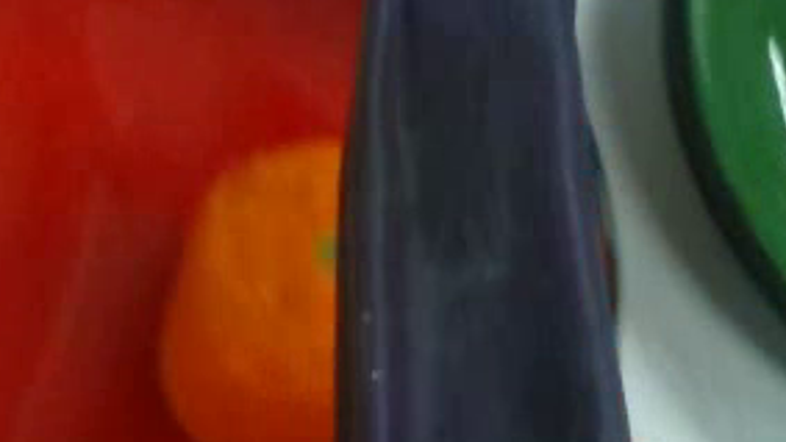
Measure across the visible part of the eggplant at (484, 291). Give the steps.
Physical size: about 2.9 cm
Edges: (341, 304), (607, 281)
Apparent size = sqrt((607 - 341)^2 + (304 - 281)^2) = 267 px
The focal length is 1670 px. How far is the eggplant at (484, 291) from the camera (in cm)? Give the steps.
Distance = focal length * physical size / apparent size = 1670 * 2.9 / 267 = 18.1 cm
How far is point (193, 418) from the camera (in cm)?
30.9
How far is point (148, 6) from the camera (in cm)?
36.8
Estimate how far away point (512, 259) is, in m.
0.180
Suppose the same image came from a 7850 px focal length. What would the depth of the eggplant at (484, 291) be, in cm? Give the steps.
Distance = focal length * physical size / apparent size = 7850 * 2.9 / 267 = 85.3 cm
